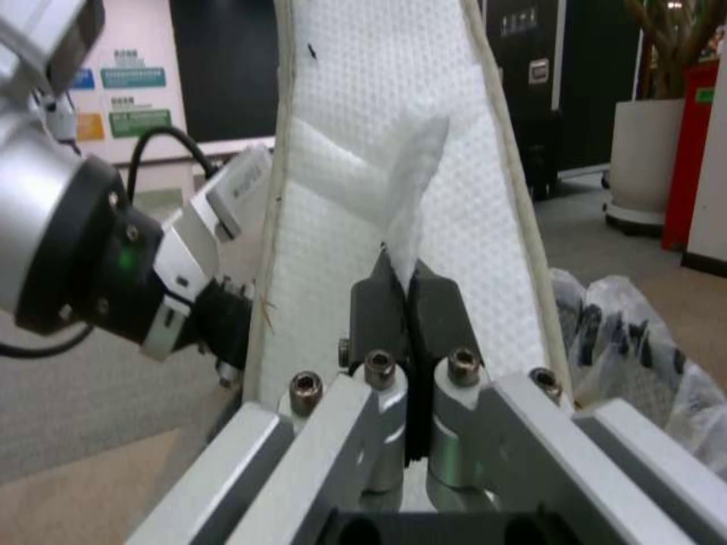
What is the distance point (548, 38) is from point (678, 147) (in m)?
1.036

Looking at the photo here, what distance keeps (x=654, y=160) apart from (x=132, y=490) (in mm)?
2150

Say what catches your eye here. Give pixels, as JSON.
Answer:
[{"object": "white slipper", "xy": [379, 151]}]

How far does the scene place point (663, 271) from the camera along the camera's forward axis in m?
1.327

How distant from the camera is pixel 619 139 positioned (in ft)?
5.818

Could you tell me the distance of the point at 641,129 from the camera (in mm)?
1663

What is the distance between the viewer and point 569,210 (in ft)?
7.089

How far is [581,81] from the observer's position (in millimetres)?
2298

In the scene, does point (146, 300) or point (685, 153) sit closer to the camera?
point (146, 300)

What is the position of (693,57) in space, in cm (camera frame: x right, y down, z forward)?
(146.8, -72.1, 160.8)

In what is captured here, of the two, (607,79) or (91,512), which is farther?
(607,79)

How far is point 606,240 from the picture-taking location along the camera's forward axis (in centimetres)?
166.7

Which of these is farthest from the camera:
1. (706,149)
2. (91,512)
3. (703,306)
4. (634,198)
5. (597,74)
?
(597,74)

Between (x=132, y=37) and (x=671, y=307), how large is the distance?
6050 mm

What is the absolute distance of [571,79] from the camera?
7.426 ft

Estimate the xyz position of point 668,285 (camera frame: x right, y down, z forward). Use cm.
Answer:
(104.2, 3.4, 123.3)

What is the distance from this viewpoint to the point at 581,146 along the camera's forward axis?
2417 mm

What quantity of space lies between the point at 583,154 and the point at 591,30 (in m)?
0.571
